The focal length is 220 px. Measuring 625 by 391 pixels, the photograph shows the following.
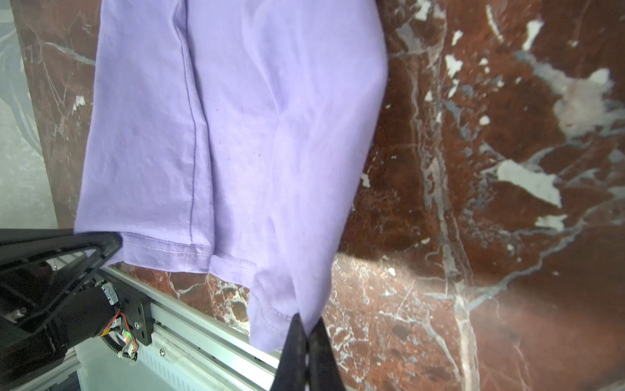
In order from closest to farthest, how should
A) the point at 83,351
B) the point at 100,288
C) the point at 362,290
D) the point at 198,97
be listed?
1. the point at 362,290
2. the point at 198,97
3. the point at 100,288
4. the point at 83,351

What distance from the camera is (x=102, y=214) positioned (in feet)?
0.535

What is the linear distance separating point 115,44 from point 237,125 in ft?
0.434

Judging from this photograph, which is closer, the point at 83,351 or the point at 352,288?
the point at 352,288

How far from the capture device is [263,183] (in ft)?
0.515

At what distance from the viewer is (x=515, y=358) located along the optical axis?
118 mm

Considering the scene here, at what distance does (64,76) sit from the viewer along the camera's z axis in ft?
1.040

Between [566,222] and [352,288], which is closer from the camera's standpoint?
[566,222]

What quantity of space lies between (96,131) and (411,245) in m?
0.241

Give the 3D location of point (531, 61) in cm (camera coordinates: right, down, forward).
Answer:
(9.4, -5.4, 10.0)

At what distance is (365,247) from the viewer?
0.146m

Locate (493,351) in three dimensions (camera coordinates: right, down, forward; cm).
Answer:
(9.7, 7.8, 12.3)

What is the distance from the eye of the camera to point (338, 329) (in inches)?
6.48

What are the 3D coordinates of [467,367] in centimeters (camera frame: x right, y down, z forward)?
(8.8, 9.2, 12.9)

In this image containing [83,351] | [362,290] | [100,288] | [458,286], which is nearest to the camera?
[458,286]

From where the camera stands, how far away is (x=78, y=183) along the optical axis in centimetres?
35.4

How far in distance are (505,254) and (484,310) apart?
0.031 meters

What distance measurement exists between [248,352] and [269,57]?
0.240 m

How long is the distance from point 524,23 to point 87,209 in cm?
27.9

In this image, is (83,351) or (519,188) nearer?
(519,188)

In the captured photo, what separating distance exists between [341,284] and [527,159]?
0.120m

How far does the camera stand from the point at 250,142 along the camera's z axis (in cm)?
15.8

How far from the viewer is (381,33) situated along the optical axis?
118 millimetres
